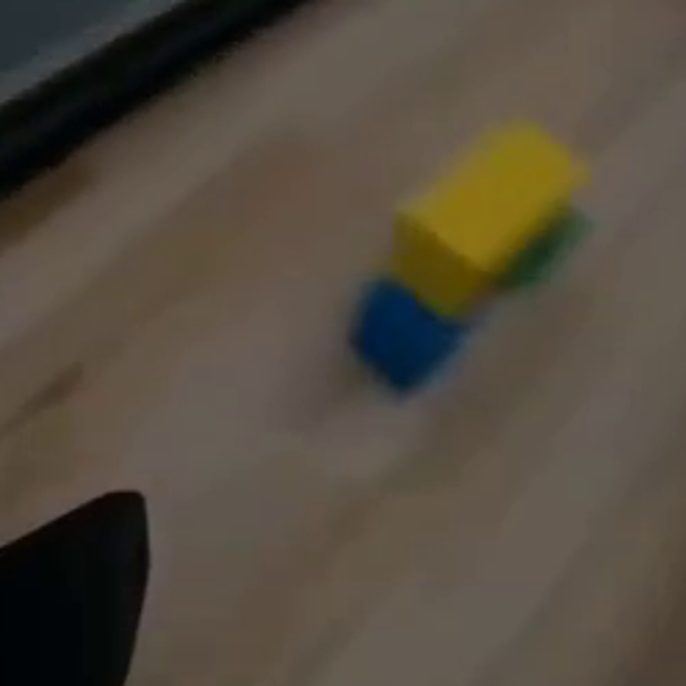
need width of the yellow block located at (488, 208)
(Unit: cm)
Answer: 3.2 centimetres
